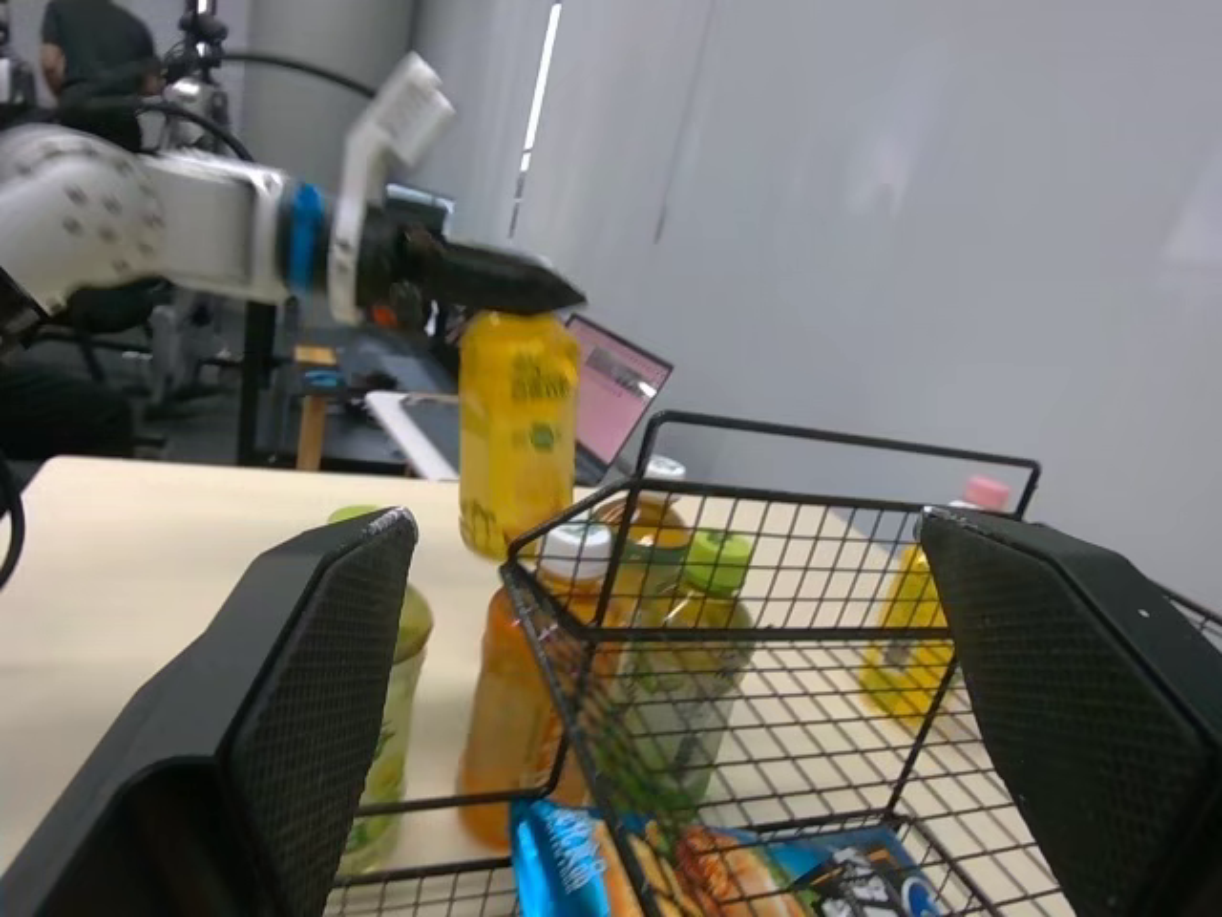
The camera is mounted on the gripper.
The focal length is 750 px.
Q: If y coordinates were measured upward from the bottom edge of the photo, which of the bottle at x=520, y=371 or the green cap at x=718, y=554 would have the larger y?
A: the bottle
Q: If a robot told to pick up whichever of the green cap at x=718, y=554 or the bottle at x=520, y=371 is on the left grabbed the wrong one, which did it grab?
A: the green cap
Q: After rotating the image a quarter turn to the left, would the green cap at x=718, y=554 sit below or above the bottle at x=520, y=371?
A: above
